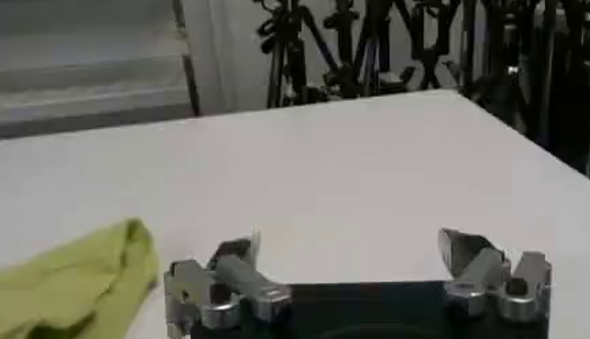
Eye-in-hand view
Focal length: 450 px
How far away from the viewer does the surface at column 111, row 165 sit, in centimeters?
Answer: 57.9 cm, roughly.
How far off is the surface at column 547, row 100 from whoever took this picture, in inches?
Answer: Depth: 49.0 in.
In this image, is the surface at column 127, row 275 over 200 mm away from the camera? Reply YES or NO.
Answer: YES.
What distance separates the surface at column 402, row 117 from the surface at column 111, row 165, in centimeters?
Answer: About 38.7 cm apart.
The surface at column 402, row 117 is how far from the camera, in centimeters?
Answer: 63.1 cm.
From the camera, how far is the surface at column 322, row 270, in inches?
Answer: Depth: 13.7 in.
